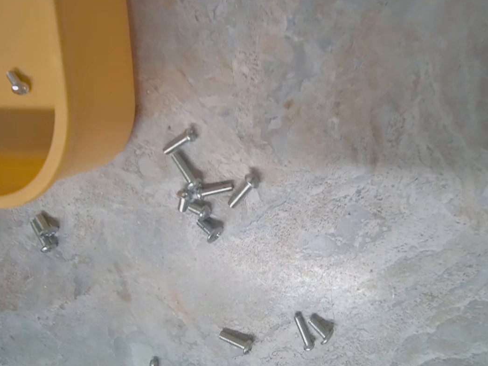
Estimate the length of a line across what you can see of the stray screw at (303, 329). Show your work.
Actual size ≈ 2.5 cm
Opposite edges: (298, 311), (310, 349)
Size in the image = sqrt((310 - 298)^2 + (349 - 311)^2) = 40 px
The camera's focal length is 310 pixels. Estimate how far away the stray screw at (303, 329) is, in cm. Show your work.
Distance from the camera = focal length * actual size / size in the image = 310 * 2.5 / 40 = 19.4 cm
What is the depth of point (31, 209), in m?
0.230
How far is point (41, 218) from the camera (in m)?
0.228
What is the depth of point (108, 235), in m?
0.222
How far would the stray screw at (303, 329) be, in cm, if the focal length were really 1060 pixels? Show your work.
Distance from the camera = focal length * actual size / size in the image = 1060 * 2.5 / 40 = 66.2 cm
